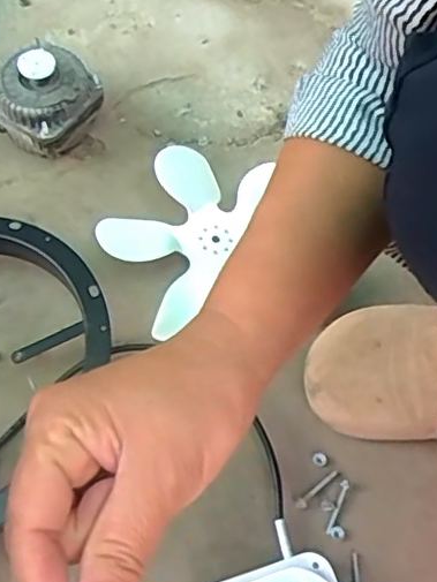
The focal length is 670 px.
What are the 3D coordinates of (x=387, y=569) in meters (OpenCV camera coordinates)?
(0.113, 0.187, 0.468)

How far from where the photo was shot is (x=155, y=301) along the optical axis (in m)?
0.539

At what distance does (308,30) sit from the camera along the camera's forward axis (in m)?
0.668

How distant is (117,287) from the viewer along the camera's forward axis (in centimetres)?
53.1

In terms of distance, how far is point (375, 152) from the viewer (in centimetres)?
32.1

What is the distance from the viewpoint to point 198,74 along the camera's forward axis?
0.648 meters

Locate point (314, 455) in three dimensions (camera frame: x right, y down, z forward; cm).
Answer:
(6.8, 11.8, 49.6)

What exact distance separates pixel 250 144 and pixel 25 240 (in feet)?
0.787

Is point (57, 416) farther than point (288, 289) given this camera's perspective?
No

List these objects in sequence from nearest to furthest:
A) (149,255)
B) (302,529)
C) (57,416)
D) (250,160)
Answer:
(57,416) < (302,529) < (149,255) < (250,160)

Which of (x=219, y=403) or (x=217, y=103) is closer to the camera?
(x=219, y=403)

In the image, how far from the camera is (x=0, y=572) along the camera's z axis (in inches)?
17.32

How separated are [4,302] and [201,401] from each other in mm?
323

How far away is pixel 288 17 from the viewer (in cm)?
67.4

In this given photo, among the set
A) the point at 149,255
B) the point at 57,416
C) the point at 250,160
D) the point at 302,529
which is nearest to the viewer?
the point at 57,416

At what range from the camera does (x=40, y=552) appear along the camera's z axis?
22.5 centimetres

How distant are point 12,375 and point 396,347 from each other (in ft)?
0.930

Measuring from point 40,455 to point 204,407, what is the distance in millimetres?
61

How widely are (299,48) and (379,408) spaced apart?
1.212ft

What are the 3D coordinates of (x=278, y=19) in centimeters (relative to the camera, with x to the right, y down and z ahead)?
(6.1, -27.7, 67.5)

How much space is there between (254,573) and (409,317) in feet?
0.706

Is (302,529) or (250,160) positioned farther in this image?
(250,160)

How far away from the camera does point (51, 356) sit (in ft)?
1.665
